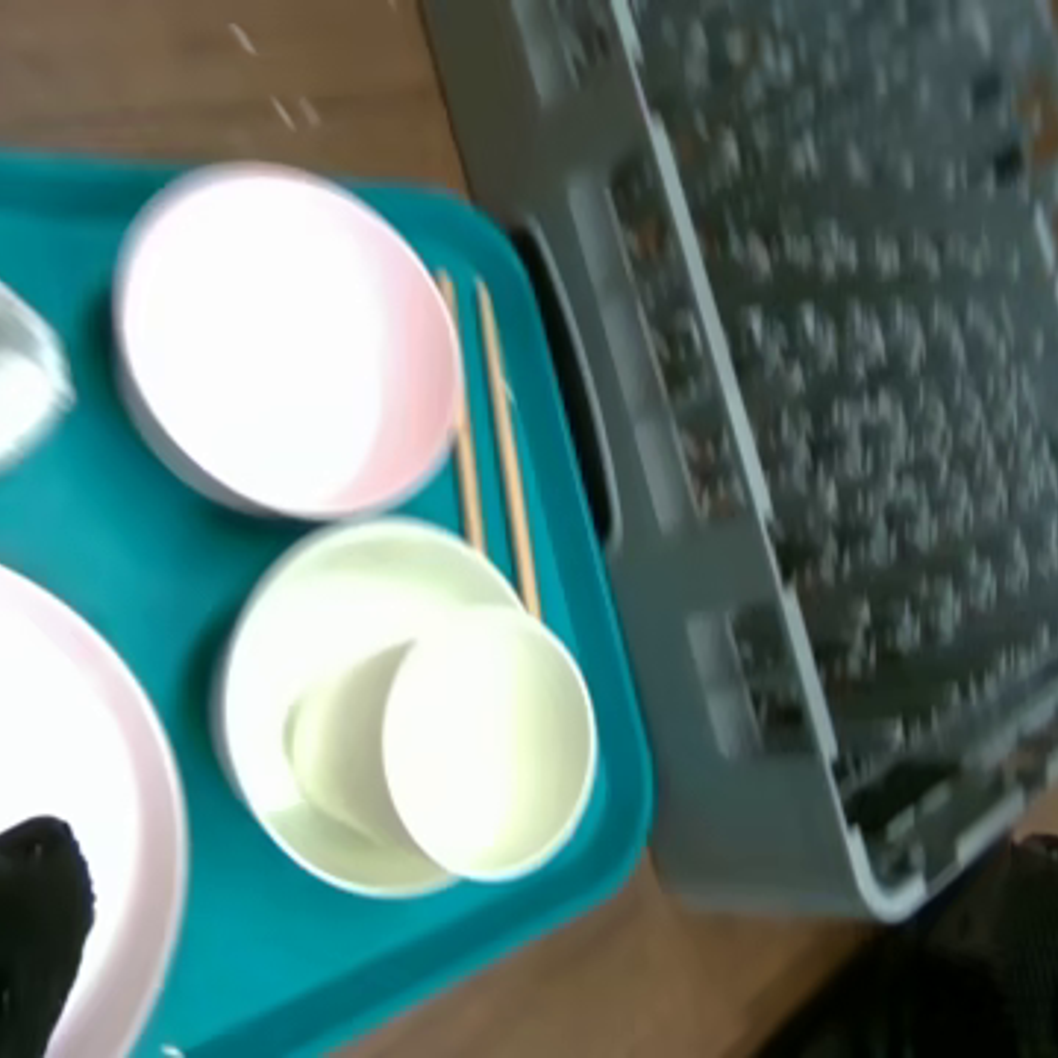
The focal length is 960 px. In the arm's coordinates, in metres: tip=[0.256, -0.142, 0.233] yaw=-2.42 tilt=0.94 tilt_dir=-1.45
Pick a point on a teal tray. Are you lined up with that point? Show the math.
Teal tray: at (310, 959)
Going straight down, the gripper lands at: (24, 815)
Offset right in the picture ~ 0.094 m
Offset up in the picture ~ -0.047 m
Picture right, in the arm's axes = (cos(yaw), sin(yaw)) = (cos(-2.42), sin(-2.42)) = (-0.751, -0.661)
Picture up, in the arm's axes = (-sin(yaw), cos(yaw)) = (0.661, -0.751)
Move = offset right * picture right + offset up * picture up = 0.094 * (-0.751, -0.661) + (-0.047) * (0.661, -0.751) = (-0.102, -0.027) m
Target = tip + move = (0.256, -0.142) + (-0.102, -0.027) = (0.154, -0.169) m
Distance to move = sqrt((-0.102)**2 + (-0.027)**2) = 0.106 m
Lined up (within 0.02 m)? 0.106 >= 0.02, so no
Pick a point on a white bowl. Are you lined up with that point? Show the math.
White bowl: at (289, 371)
Going straight down, the gripper lands at: (24, 815)
Offset right in the picture ~ 0.066 m
Offset up in the picture ~ 0.162 m
Picture right, in the arm's axes = (cos(yaw), sin(yaw)) = (cos(-2.42), sin(-2.42)) = (-0.751, -0.661)
Picture up, in the arm's axes = (-sin(yaw), cos(yaw)) = (0.661, -0.751)
Move = offset right * picture right + offset up * picture up = 0.066 * (-0.751, -0.661) + 0.162 * (0.661, -0.751) = (0.058, -0.165) m
Target = tip + move = (0.256, -0.142) + (0.058, -0.165) = (0.314, -0.307) m
Distance to move = sqrt(0.058**2 + (-0.165)**2) = 0.175 m
Lined up (within 0.02 m)? 0.175 >= 0.02, so no
